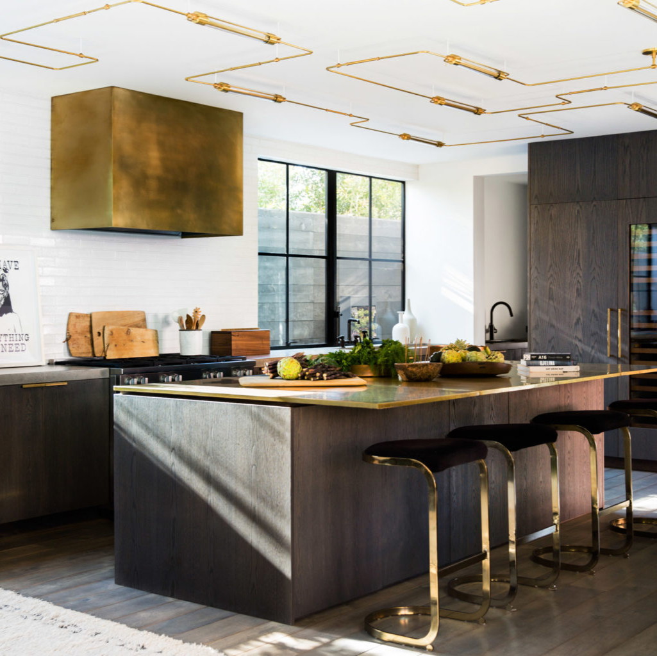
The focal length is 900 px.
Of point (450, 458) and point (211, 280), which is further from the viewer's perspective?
point (211, 280)

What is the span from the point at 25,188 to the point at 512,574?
3.92 metres

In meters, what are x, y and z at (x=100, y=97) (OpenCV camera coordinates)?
(-1.46, -1.47, 5.74)

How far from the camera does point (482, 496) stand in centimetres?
357

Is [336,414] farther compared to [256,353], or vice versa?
[256,353]

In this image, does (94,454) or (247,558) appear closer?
(247,558)

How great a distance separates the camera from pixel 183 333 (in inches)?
259

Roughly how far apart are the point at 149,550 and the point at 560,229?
5.11m

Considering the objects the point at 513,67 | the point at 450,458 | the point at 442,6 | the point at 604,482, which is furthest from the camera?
the point at 604,482

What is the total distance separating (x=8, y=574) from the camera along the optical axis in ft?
14.3

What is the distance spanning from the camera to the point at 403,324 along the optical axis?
9.00m

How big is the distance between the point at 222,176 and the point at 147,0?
2305mm

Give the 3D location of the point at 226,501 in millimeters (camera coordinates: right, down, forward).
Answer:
(-423, 722, 3725)

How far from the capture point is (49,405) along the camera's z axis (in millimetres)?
5266

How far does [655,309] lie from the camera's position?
24.3 ft

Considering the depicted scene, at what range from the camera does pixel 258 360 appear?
21.7 ft

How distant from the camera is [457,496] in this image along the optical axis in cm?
454

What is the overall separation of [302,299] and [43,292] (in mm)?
2897

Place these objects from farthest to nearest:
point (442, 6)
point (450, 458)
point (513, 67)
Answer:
point (513, 67) → point (442, 6) → point (450, 458)

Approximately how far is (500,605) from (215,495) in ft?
4.25

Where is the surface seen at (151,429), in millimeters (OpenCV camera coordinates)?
(-786, 451, 3984)

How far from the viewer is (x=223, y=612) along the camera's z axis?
3697mm

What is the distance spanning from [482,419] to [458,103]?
89.4 inches
